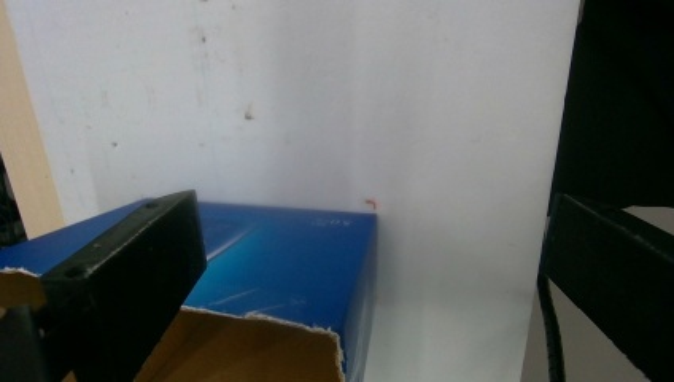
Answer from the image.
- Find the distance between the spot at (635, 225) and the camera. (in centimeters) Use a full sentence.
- Seen from the camera, the spot at (635, 225) lies at a depth of 7.1 centimeters.
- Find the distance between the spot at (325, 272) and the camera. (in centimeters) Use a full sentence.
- Seen from the camera, the spot at (325, 272) lies at a depth of 21.1 centimeters.
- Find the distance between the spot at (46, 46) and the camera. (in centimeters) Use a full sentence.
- Seen from the camera, the spot at (46, 46) lies at a depth of 33.5 centimeters.
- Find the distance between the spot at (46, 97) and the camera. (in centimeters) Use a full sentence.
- Seen from the camera, the spot at (46, 97) lies at a depth of 35.3 centimeters.
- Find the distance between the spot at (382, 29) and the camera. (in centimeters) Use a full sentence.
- Seen from the camera, the spot at (382, 29) lies at a depth of 26.9 centimeters.
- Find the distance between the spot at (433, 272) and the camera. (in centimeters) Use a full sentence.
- Seen from the camera, the spot at (433, 272) lies at a depth of 31.8 centimeters.
